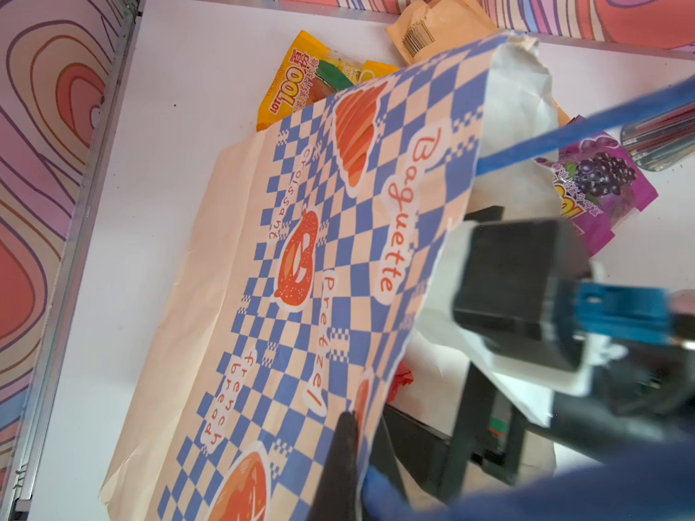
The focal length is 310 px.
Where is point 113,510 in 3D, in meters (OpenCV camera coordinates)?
(-0.150, 0.150, 0.206)

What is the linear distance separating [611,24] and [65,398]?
2.924ft

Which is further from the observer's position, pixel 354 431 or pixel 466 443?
pixel 466 443

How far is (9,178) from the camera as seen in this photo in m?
0.345

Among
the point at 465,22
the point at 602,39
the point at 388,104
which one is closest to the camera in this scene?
the point at 388,104

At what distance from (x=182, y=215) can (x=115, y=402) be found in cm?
20.7

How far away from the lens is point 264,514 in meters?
0.115

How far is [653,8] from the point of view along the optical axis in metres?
0.463

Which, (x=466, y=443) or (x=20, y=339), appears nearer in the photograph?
(x=466, y=443)

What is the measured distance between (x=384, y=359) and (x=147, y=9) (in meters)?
0.594

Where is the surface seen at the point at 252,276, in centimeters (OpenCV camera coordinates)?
(-5.8, 0.9, 19.3)

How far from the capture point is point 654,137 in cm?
41.5

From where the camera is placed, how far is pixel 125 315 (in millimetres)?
363

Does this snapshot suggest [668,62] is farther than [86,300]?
Yes

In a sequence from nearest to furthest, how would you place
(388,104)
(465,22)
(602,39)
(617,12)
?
1. (388,104)
2. (465,22)
3. (617,12)
4. (602,39)

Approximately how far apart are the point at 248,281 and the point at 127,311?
259 millimetres

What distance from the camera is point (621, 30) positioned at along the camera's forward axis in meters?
0.497

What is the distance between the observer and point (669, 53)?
1.661 ft

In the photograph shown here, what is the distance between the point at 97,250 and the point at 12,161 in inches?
4.71

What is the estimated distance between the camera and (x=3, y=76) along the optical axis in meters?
0.328

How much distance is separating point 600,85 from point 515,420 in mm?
566

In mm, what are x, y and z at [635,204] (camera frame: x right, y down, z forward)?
(330, -60, 351)

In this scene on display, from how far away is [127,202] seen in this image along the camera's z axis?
390 millimetres
